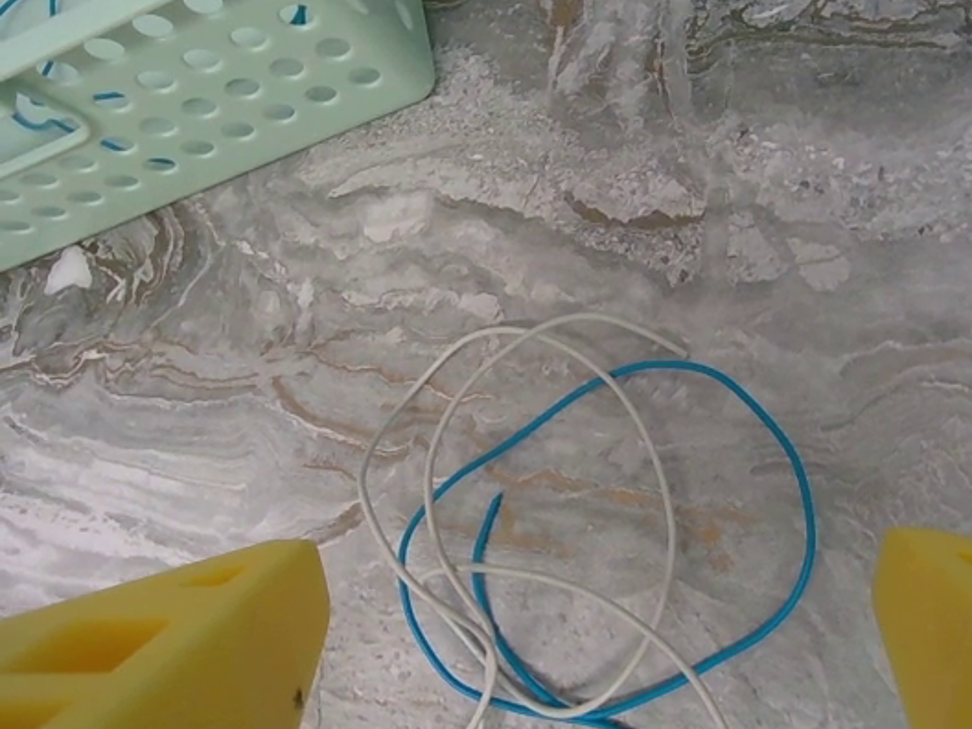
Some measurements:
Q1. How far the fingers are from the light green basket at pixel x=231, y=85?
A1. 6.6 inches away.

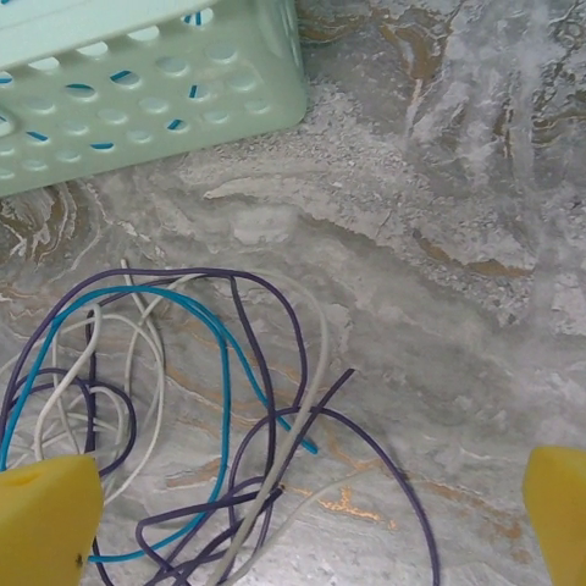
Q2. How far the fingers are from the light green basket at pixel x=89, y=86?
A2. 4.7 inches away.

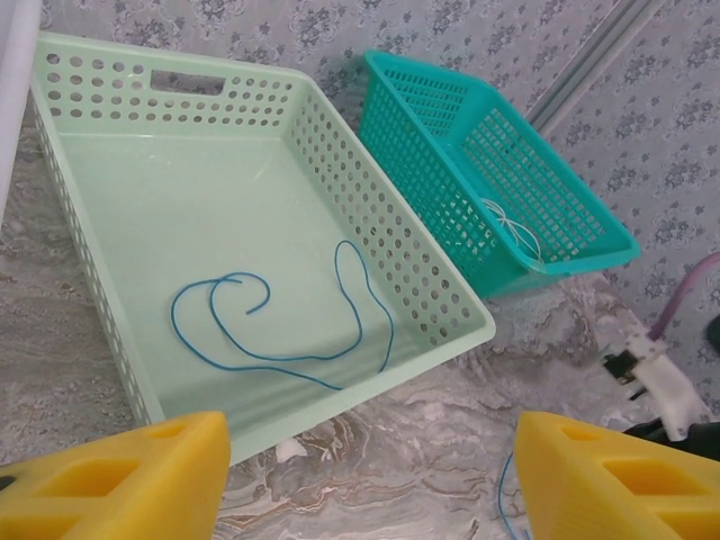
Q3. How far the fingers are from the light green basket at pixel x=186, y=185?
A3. 14.4 inches away.

